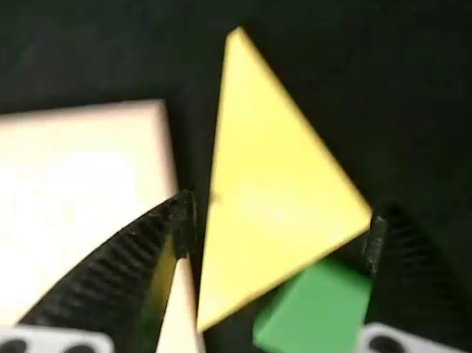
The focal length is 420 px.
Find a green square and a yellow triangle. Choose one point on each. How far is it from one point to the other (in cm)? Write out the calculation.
Green square: at (312, 322), depth: about 14.6 cm
Yellow triangle: at (285, 207), depth: about 13.5 cm
Gap across the image: about 4.3 cm
Depth gap = 14.6 - 13.5 = 1.1 cm
Distance = sqrt(gap across the image^2 + depth gap^2) = sqrt(4.3^2 + 1.1^2) = 4.4 cm
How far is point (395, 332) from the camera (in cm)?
7.7
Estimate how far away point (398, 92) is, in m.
0.120
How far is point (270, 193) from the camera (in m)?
0.134
